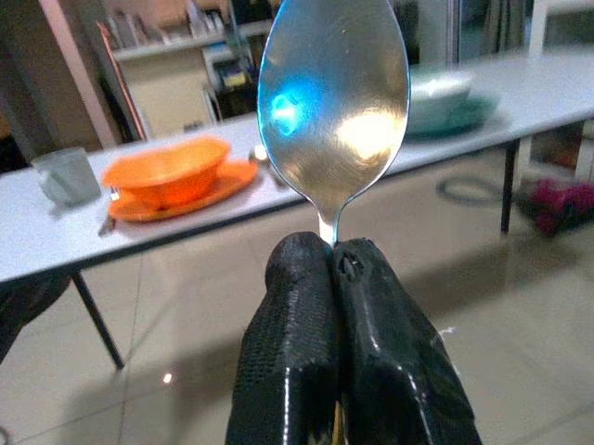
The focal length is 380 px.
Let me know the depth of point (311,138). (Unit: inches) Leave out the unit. 4.7
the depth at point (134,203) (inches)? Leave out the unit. 20.6
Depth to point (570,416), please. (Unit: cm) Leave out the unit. 80.3
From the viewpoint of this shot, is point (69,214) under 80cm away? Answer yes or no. Yes
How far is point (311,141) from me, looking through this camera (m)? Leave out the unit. 0.119
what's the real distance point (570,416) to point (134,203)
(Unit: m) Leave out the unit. 0.954
